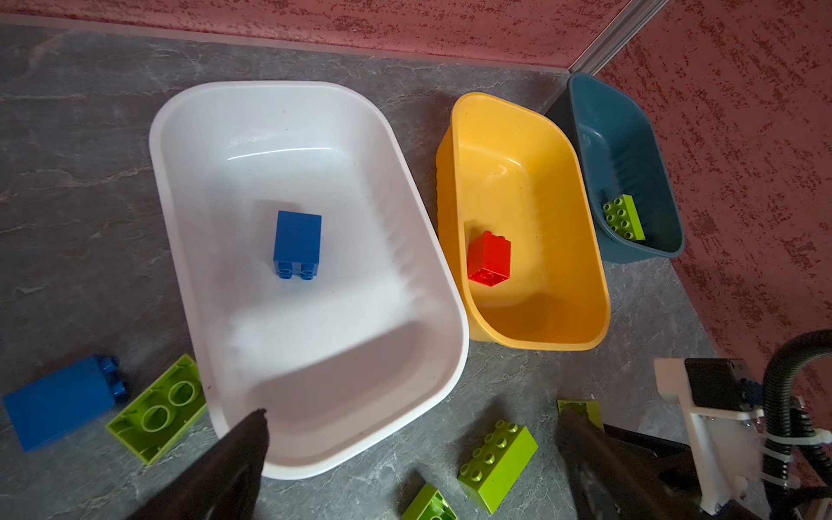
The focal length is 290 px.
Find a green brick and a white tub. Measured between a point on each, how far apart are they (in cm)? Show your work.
Green brick: at (501, 459), depth ≈ 23.0 cm
White tub: at (342, 351), depth ≈ 23.8 cm
Offset in the image plane ≈ 14.9 cm
Depth offset = 23.8 − 23.0 = 0.8 cm
Straight-line distance = √(offset in the image plane² + depth offset²) = √(14.9² + 0.8²) = 14.9 cm
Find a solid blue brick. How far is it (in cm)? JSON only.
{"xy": [299, 226], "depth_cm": 22.4}
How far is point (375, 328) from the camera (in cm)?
25.4
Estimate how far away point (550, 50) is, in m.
0.518
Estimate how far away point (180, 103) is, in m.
0.190
